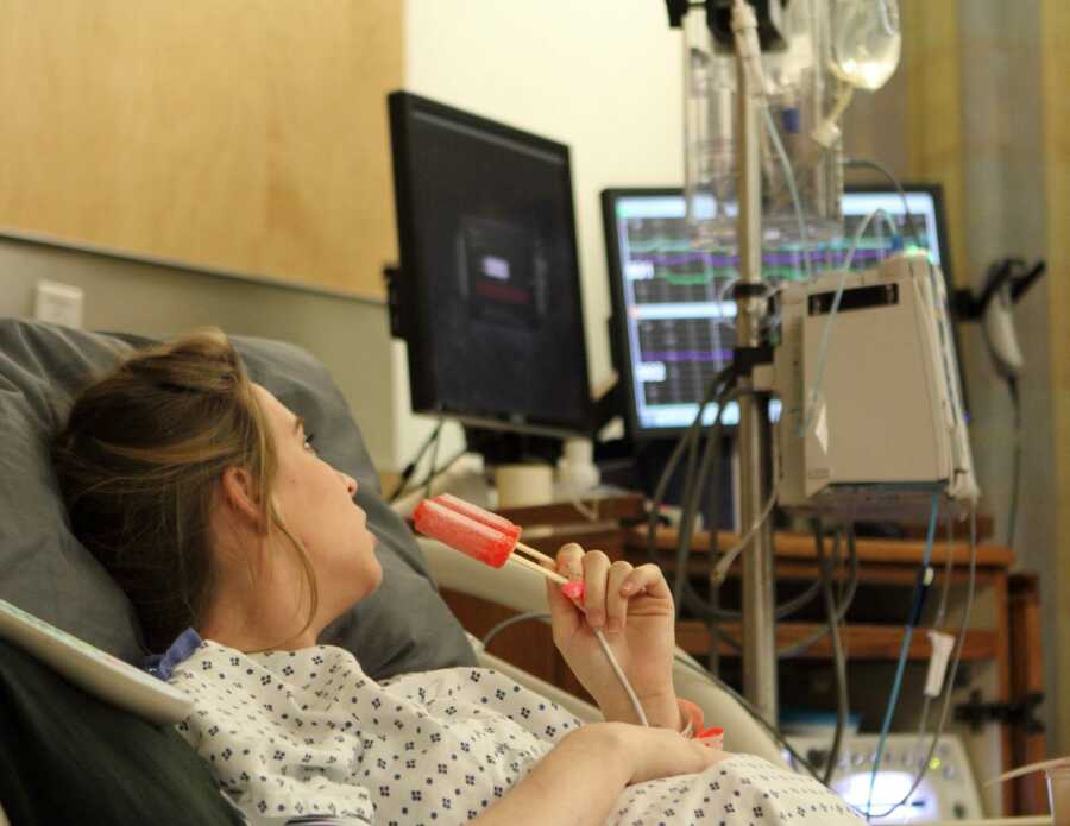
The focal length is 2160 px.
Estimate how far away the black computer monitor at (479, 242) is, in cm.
233.2
